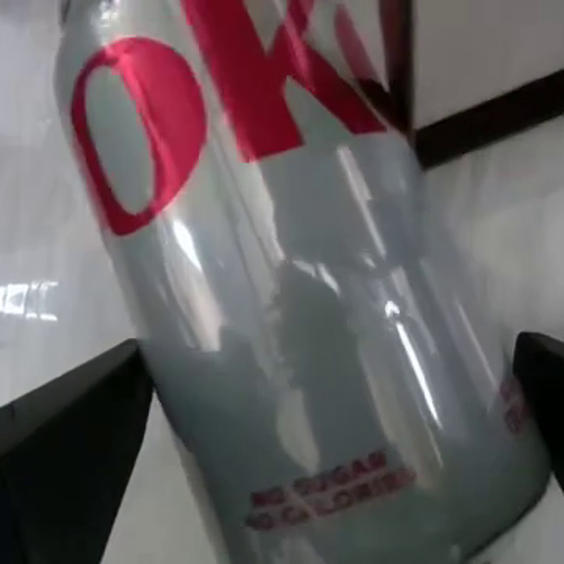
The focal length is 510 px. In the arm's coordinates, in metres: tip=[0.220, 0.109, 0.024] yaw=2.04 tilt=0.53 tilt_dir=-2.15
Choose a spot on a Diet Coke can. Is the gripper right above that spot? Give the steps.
Diet Coke can: pixel (347, 409)
Where the gripper would land: (335, 367)
Offset right in the image ≈ 0.008 m
Offset up in the image ≈ -0.004 m
Image right, in the arm's axes = (cos(yaw), sin(yaw)) = (cos(2.04), sin(2.04)) = (-0.452, 0.892)
Image up, in the arm's axes = (-sin(yaw), cos(yaw)) = (-0.892, -0.452)
Move = offset right × image right + offset up × image up = 0.008 × (-0.452, 0.892) + (-0.004) × (-0.892, -0.452) = (0.000, 0.009) m
Target = tip + move = (0.220, 0.109) + (0.000, 0.009) = (0.220, 0.118) m
Distance to move = √(0.000² + 0.009²) = 0.009 m
Lined up (within 0.02 m)? 0.009 < 0.02, so yes
